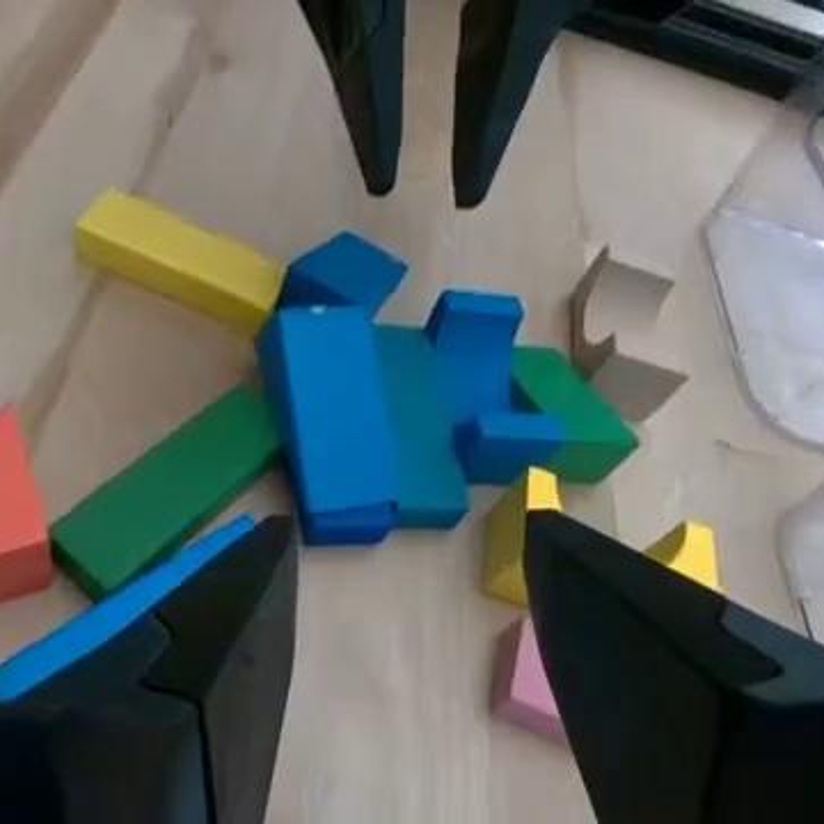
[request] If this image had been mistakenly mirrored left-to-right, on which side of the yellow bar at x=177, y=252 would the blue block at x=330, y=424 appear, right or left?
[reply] left
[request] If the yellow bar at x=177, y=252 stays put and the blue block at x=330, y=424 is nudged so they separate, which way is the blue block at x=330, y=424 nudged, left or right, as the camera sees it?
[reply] right
